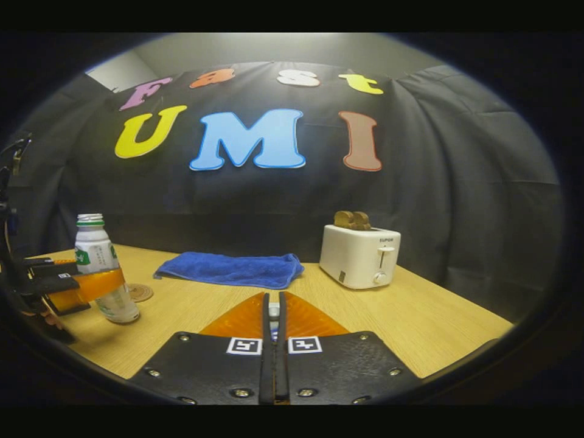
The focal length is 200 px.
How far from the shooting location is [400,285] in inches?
16.35

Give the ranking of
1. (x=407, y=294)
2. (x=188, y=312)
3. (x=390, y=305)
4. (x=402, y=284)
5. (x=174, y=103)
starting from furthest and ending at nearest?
(x=174, y=103)
(x=402, y=284)
(x=407, y=294)
(x=390, y=305)
(x=188, y=312)

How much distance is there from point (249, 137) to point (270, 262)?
0.45 metres

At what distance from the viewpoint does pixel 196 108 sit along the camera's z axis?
0.56 m

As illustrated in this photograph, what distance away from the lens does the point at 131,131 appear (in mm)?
518

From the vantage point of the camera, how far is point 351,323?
0.849 feet

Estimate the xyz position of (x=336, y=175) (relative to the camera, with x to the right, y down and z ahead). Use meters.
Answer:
(0.145, -0.158, 0.595)

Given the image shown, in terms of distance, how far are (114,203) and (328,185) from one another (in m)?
0.84

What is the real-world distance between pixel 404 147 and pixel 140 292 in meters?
0.93

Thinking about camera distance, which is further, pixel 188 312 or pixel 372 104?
pixel 372 104

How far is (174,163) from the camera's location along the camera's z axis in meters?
0.56

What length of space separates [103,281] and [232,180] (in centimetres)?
49.8

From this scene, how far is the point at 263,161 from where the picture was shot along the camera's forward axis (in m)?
0.57

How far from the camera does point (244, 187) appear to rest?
57.8 centimetres

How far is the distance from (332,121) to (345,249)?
0.49 m

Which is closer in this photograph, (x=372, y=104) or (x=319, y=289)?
(x=319, y=289)

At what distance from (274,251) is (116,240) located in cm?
67.6

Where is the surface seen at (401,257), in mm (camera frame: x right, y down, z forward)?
(407, 153, 611)

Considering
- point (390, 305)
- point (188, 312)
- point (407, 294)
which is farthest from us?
point (407, 294)

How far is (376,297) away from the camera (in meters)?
0.35

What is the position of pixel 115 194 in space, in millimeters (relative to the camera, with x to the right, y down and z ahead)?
(-706, -125, 528)

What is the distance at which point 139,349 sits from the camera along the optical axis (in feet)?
0.39

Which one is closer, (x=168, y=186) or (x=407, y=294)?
(x=407, y=294)
